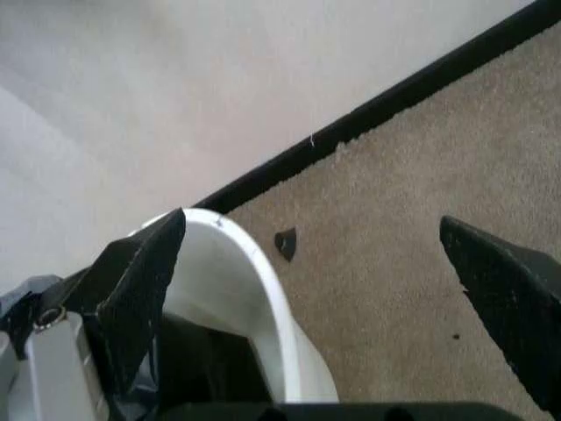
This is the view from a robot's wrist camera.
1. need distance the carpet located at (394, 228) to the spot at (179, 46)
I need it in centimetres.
38.3 cm
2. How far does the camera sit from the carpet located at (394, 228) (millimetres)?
460 mm
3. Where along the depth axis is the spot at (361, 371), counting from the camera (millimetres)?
405 mm
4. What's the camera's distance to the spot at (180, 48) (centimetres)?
38.5 cm
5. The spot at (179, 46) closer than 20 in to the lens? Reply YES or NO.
YES
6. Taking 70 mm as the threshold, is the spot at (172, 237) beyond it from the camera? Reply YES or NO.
YES
